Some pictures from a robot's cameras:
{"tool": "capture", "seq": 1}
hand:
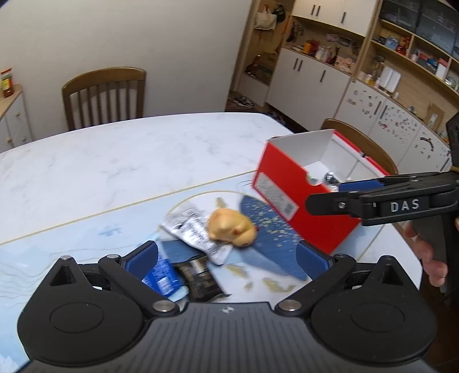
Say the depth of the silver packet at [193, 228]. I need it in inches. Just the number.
12.2
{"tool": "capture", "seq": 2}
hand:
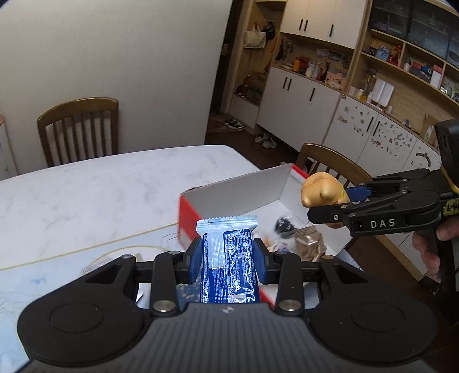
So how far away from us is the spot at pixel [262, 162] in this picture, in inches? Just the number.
89.5
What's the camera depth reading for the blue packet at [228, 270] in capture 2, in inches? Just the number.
5.4
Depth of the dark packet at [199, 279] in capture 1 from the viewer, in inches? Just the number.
9.4
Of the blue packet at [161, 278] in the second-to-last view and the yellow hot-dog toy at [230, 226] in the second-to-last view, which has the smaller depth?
blue packet
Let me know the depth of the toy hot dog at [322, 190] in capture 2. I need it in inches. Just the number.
7.8
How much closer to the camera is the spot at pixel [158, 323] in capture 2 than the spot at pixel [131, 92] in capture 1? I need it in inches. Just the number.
36.4
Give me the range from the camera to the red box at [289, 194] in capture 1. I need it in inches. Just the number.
14.0
